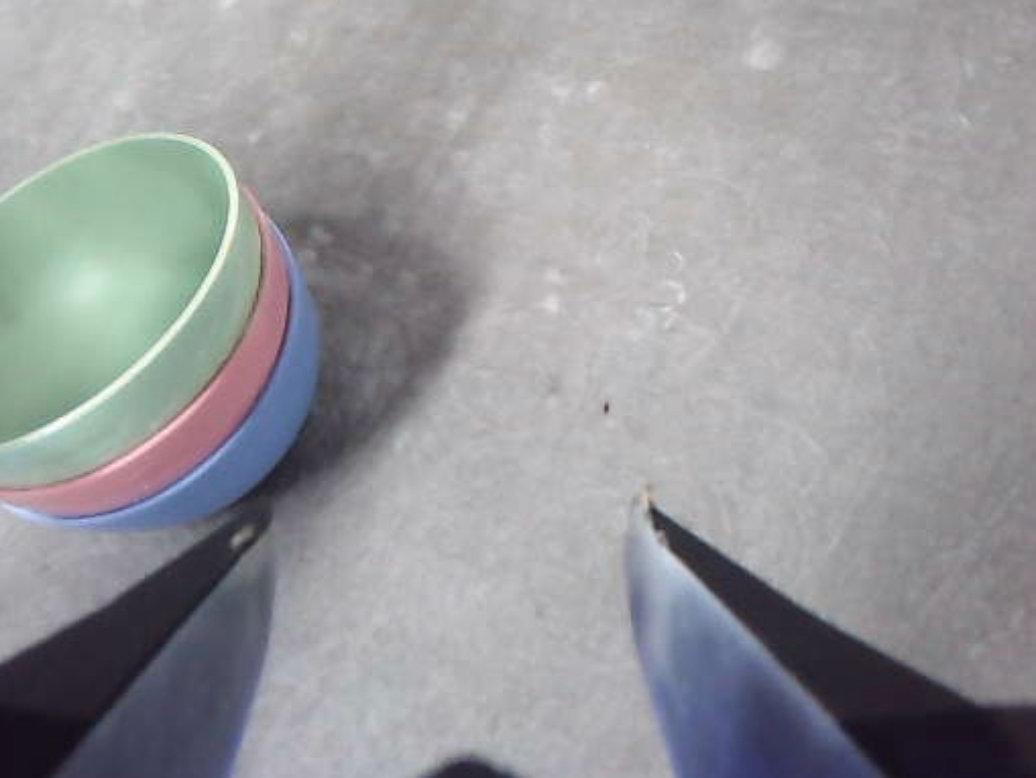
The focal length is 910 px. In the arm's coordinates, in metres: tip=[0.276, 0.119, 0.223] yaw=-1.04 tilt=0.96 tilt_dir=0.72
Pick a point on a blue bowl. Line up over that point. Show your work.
Blue bowl: at (255, 451)
Where the gripper would land: (614, 757)
Error right in the picture ~ -0.117 m
Error up in the picture ~ 0.100 m
Picture right, in the arm's axes = (cos(yaw), sin(yaw)) = (cos(-1.04), sin(-1.04)) = (0.506, -0.862)
Picture up, in the arm's axes = (-sin(yaw), cos(yaw)) = (0.862, 0.506)
Move = error right * picture right + error up * picture up = -0.117 * (0.506, -0.862) + 0.100 * (0.862, 0.506) = (0.027, 0.151) m
Target = tip + move = (0.276, 0.119) + (0.027, 0.151) = (0.303, 0.270) m
Distance to move = sqrt(0.027**2 + 0.151**2) = 0.153 m
Lined up to begin with (within 0.02 m)? 0.153 >= 0.02, so no
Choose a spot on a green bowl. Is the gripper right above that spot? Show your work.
Green bowl: at (92, 300)
Where the gripper would land: (614, 757)
Error right in the picture ~ -0.208 m
Error up in the picture ~ 0.186 m
Picture right, in the arm's axes = (cos(yaw), sin(yaw)) = (cos(-1.04), sin(-1.04)) = (0.506, -0.862)
Picture up, in the arm's axes = (-sin(yaw), cos(yaw)) = (0.862, 0.506)
Move = error right * picture right + error up * picture up = -0.208 * (0.506, -0.862) + 0.186 * (0.862, 0.506) = (0.055, 0.273) m
Target = tip + move = (0.276, 0.119) + (0.055, 0.273) = (0.331, 0.392) m
Distance to move = sqrt(0.055**2 + 0.273**2) = 0.278 m
Lined up (within 0.02 m)? 0.278 >= 0.02, so no
